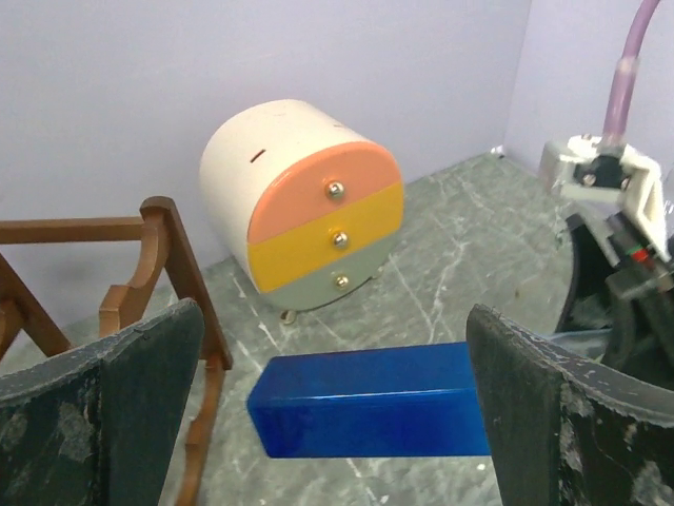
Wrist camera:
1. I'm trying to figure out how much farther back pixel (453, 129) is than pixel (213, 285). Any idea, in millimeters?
163
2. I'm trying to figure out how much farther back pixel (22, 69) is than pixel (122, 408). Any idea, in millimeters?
400
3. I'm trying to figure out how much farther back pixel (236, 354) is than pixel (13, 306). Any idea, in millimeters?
105
